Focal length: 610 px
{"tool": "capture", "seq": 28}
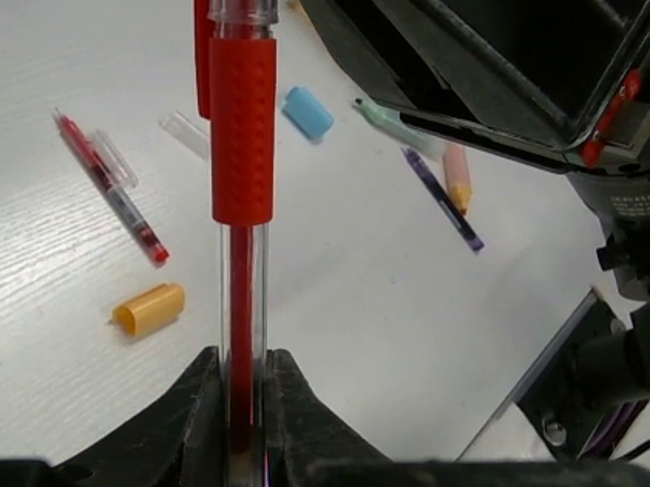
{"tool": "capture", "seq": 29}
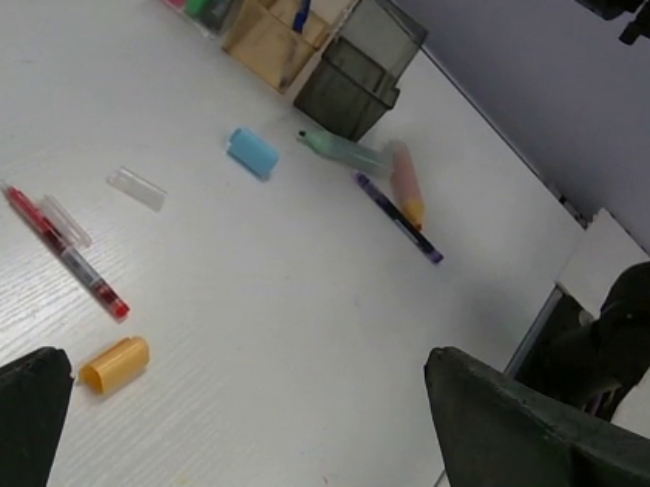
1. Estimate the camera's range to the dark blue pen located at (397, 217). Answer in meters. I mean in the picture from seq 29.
0.571 meters from the camera.
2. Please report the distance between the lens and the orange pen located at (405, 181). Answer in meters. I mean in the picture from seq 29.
Close to 0.594 meters.
